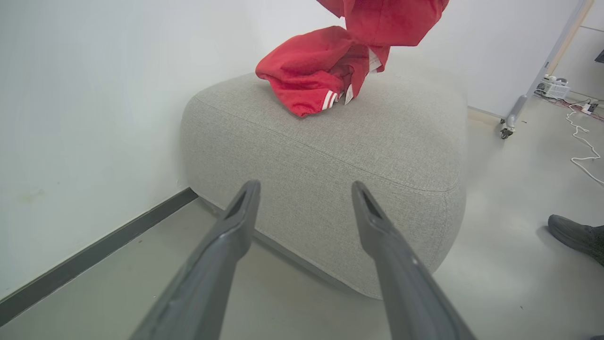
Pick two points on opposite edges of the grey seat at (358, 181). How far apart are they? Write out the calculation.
Actual size ~ 52.3 cm
Endpoints: (200, 196), (465, 171)
Size in pixels = sqrt((465 - 200)**2 + (196 - 171)**2) = 266 px
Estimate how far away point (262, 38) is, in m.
0.634
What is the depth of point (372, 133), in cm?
36.9
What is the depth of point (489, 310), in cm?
52.1
